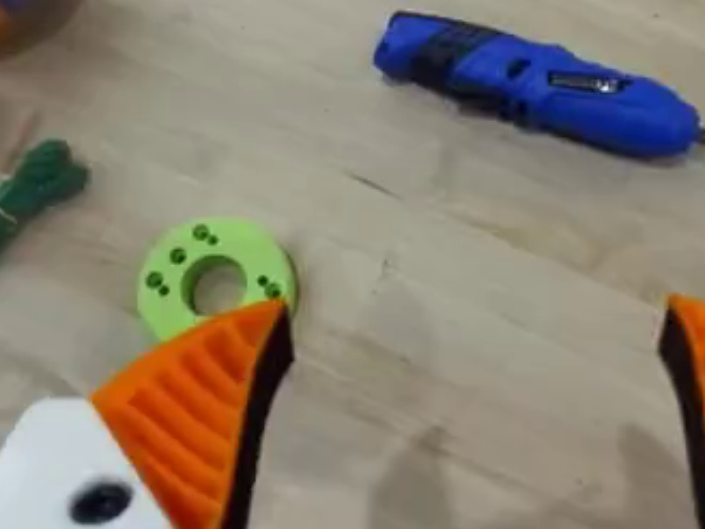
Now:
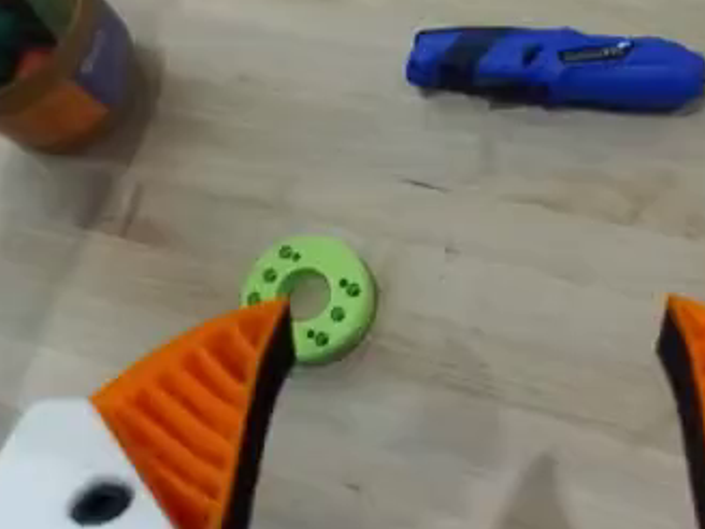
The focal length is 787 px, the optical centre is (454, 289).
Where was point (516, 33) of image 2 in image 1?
[505, 39]
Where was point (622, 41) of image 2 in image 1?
[616, 76]
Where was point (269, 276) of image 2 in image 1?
[177, 256]
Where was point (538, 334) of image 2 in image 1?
[469, 376]
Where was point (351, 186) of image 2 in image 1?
[289, 168]
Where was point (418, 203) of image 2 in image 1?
[361, 204]
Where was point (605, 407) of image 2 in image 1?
[527, 469]
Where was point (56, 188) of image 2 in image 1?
out of view
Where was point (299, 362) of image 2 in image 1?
hidden
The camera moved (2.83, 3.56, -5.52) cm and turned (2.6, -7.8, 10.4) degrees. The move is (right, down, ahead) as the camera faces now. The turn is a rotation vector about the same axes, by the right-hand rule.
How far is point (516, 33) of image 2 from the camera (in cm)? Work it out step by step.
Same point in image 1: (505, 39)
Lens distortion: small
Without the rotation = (505, 39) rotated by (-2.6, 7.8, -10.4) degrees = (569, 60)
Parallax in x = 569 − 516 = 53 px
Pixels from centre = 569 − 454 = 115 px
Depth = (focal length × move right − pixels from centre × move ahead) ÷ parallax = (787 × 2.83 − 115 × (-5.52)) ÷ 53 = (2227.21 − (-634.8)) ÷ 53 = 2862.01 ÷ 53 = 54.0 cm
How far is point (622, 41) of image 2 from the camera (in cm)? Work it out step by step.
Same point in image 1: (616, 76)
Lens distortion: small
Without the rotation = (616, 76) rotated by (-2.6, 7.8, -10.4) degrees = (689, 71)
Parallax in x = 689 − 622 = 67 px
Pixels from centre = 689 − 454 = 235 px
Depth = (focal length × move right − pixels from centre × move ahead) ÷ parallax = (787 × 2.83 − 235 × (-5.52)) ÷ 67 = (2227.21 − (-1297.2)) ÷ 67 = 3524.41 ÷ 67 = 52.6 cm
